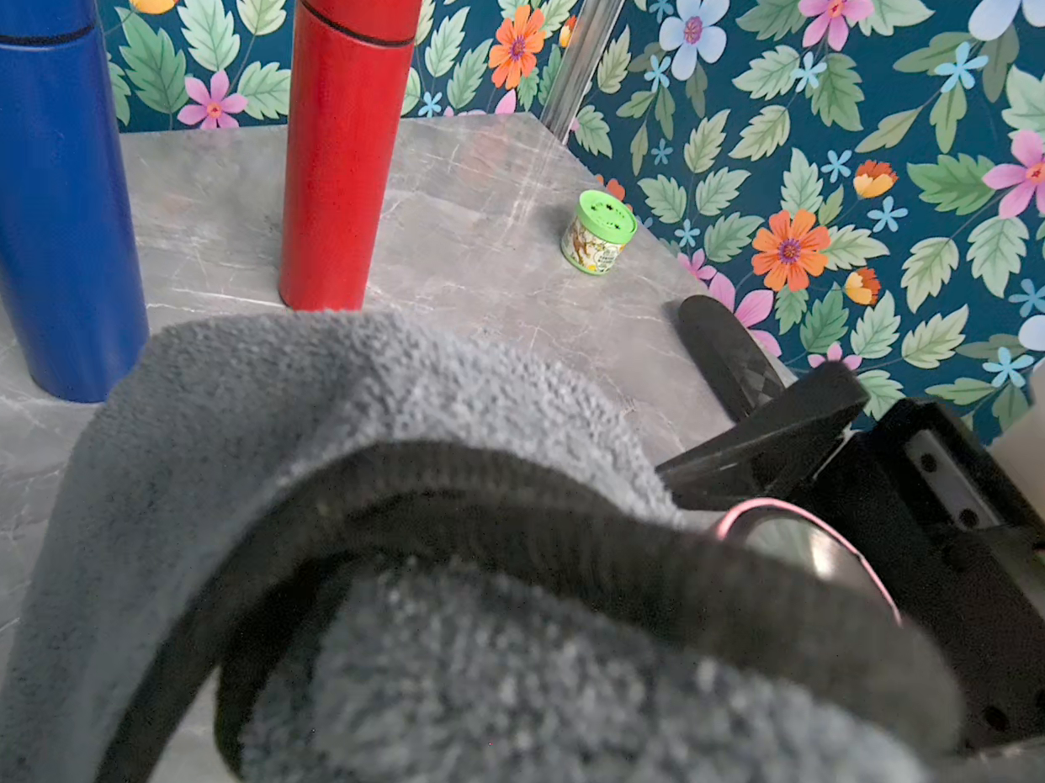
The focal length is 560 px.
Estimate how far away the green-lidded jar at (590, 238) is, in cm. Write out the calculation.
Actual size ≈ 8.2 cm
Edges: (574, 264), (617, 199)
Size in the image = √((617 - 574)² + (264 - 199)²) = 78 px
Depth = focal length × actual size / size in the image = 560 × 8.2 / 78 = 58.9 cm
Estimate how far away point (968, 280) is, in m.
0.565
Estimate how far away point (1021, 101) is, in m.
0.500
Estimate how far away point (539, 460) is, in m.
0.065
